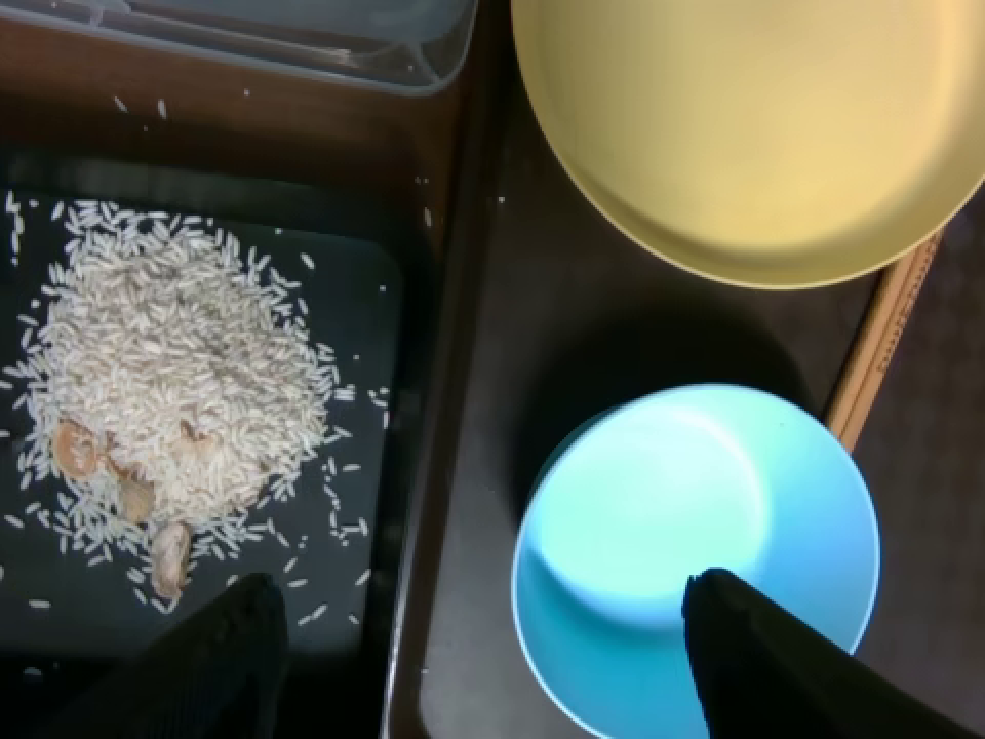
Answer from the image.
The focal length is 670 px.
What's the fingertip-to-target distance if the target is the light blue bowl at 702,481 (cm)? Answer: 17.6 centimeters.
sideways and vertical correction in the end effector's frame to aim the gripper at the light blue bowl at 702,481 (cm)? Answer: It's 8.3 centimeters right and 7.5 centimeters down in the gripper's frame.
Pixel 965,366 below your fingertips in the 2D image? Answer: No.
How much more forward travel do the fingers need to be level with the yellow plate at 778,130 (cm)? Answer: 18.4 centimeters more.
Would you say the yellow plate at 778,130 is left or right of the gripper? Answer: I'd say right.
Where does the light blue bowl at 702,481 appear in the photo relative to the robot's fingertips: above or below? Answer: In the photo, the light blue bowl at 702,481 is above the robot's fingertips.
